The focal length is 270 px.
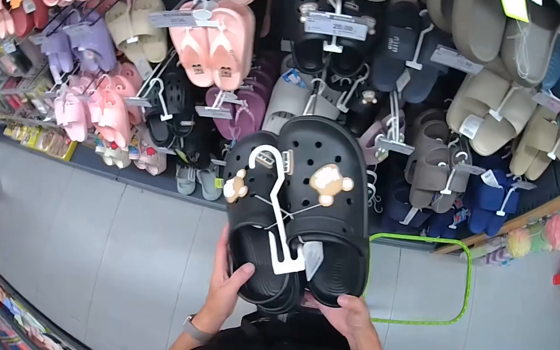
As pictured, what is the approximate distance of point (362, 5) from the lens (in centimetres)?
48.0

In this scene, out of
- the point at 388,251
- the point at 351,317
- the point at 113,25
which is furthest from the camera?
the point at 388,251

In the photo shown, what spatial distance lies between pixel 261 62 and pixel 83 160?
1614 mm

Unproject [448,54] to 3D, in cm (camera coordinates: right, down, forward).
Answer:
(28.9, -20.6, 36.8)

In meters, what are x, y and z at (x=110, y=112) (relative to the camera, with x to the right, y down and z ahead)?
(-0.660, -0.243, 0.894)

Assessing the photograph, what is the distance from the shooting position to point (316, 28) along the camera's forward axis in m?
0.40

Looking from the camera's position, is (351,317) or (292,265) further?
(351,317)

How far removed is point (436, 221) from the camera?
1.16 m

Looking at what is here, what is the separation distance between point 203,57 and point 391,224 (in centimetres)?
111.2

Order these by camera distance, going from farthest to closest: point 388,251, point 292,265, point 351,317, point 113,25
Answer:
point 388,251 → point 113,25 → point 351,317 → point 292,265

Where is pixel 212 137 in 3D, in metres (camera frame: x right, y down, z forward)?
(-0.337, -0.187, 1.321)

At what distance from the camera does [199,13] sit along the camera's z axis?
536 mm

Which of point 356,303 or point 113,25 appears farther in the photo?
point 113,25

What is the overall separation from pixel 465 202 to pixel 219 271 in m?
0.94

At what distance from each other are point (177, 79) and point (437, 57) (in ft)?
2.71

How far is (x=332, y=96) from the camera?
34.16 inches

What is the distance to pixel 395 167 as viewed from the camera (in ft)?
3.45

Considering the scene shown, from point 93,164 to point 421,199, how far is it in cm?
201.1

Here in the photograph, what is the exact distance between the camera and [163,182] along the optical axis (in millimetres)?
1503

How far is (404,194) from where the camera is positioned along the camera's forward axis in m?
1.05

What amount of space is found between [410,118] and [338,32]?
0.64 metres

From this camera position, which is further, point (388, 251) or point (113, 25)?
point (388, 251)

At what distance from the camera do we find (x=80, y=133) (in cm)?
96.6
